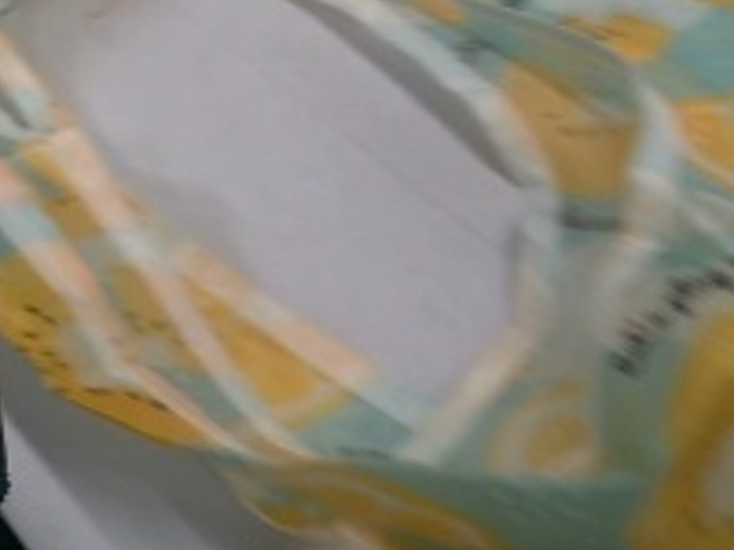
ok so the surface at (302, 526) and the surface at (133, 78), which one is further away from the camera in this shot surface at (133, 78)
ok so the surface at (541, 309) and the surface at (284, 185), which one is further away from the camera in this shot surface at (284, 185)
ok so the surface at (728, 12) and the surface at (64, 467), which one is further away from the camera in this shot surface at (728, 12)
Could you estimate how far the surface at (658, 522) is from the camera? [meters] 0.116
